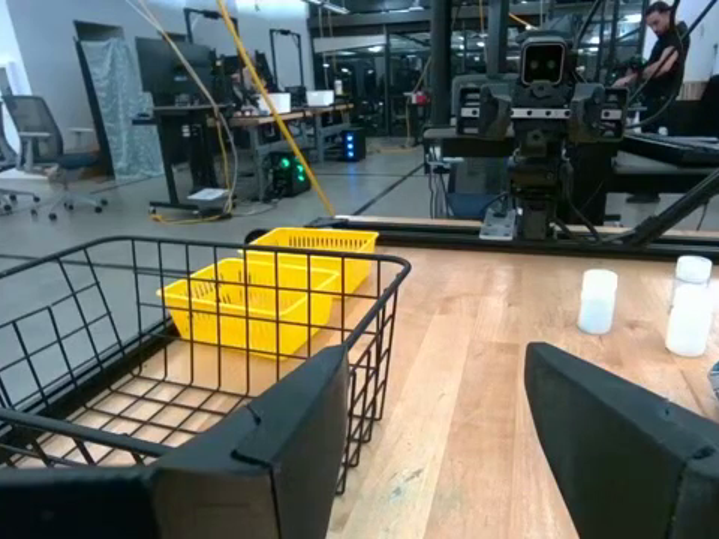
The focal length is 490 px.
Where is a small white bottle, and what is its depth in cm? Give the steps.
Position in the image: (601, 282)
Opposite edges: (593, 332), (602, 270)
Size in pixels = sqrt((602 - 593)^2 + (332 - 270)^2) = 63 px
Physical size: about 6.6 cm
Distance = focal length * physical size / size in pixels = 490 * 6.6 / 63 = 51.3 cm
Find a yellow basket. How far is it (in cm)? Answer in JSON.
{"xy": [361, 241], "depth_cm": 66.9}
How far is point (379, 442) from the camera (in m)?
0.365
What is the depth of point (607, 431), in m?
0.073
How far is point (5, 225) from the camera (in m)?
3.837
